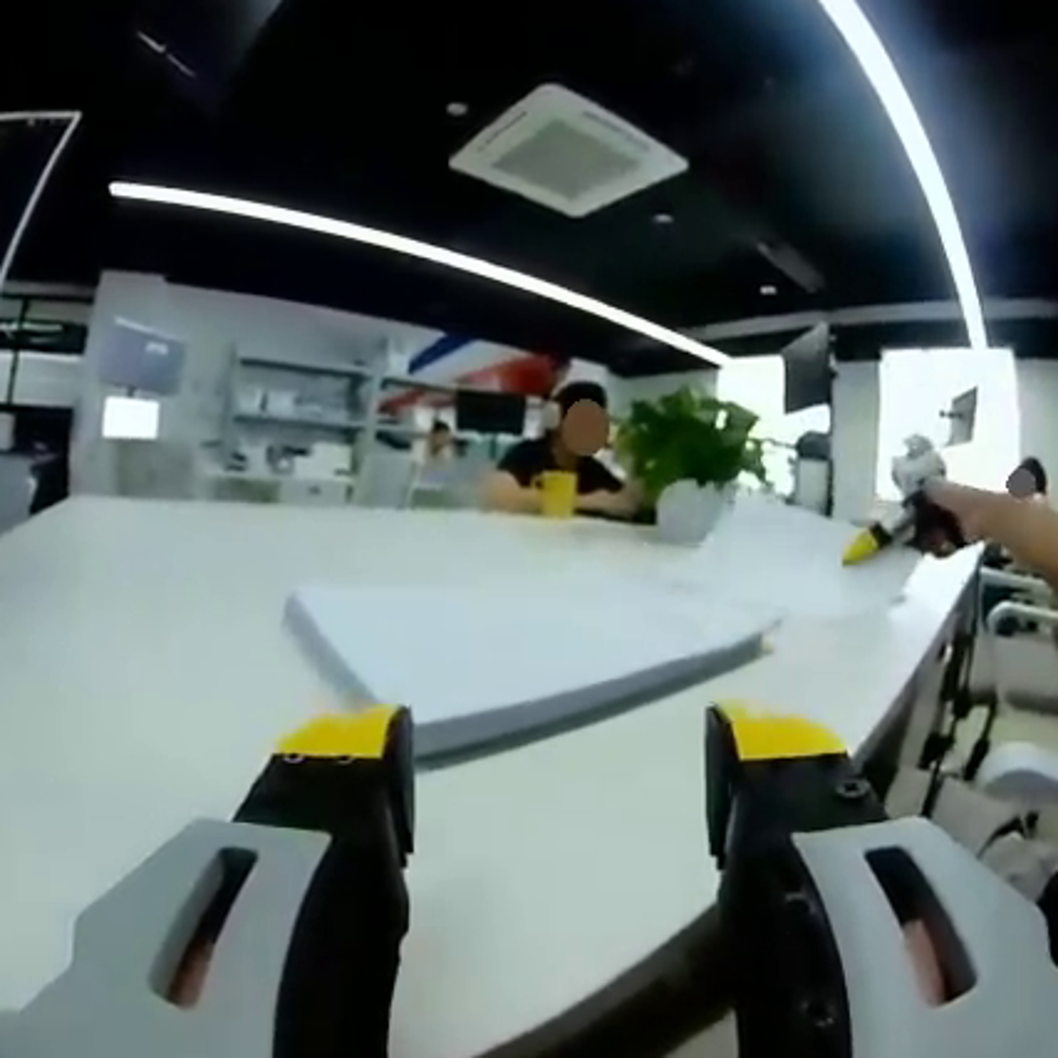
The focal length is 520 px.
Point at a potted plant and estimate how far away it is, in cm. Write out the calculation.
Pixel: (690, 444)
Endpoints: (643, 485), (751, 429)
Apparent size = √((751 - 643)² + (485 - 429)²) = 122 px
Actual size ≈ 23.5 cm
Depth = focal length × actual size / apparent size = 520 × 23.5 / 122 = 100.2 cm
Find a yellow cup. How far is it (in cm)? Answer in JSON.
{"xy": [558, 486], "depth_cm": 141.2}
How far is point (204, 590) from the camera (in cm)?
36.7
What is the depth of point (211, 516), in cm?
80.1
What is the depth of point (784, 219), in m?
3.18
